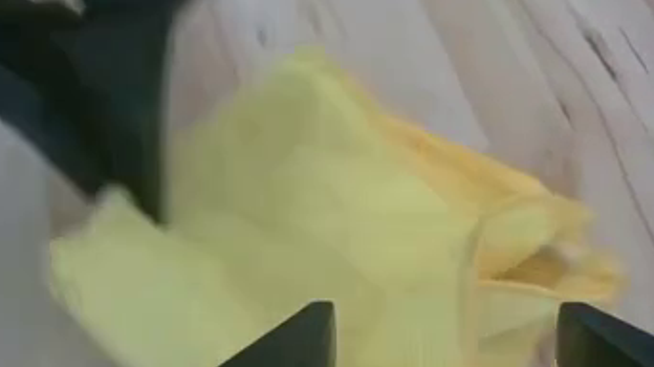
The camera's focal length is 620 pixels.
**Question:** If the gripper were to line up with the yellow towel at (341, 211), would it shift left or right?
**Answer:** left

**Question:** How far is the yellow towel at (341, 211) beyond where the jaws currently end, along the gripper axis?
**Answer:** 119 mm

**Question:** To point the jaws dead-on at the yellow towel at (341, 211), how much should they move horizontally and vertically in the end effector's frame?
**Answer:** 28 mm to the left, then 22 mm down

